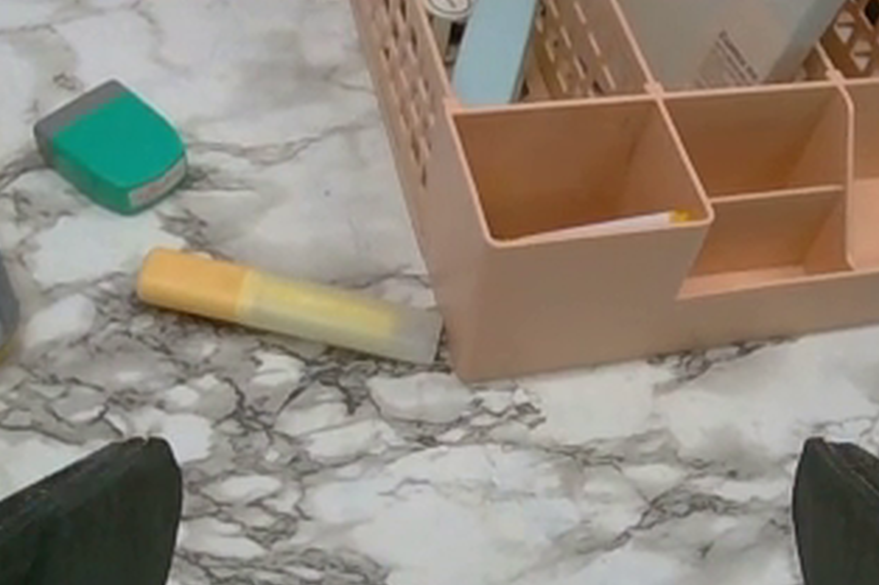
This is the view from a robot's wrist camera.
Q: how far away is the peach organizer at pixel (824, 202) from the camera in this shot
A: about 44.7 centimeters
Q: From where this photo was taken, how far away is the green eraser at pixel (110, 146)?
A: about 45.0 centimeters
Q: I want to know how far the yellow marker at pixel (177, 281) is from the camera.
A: about 42.1 centimeters
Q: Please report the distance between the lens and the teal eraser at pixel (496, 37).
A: about 47.8 centimeters
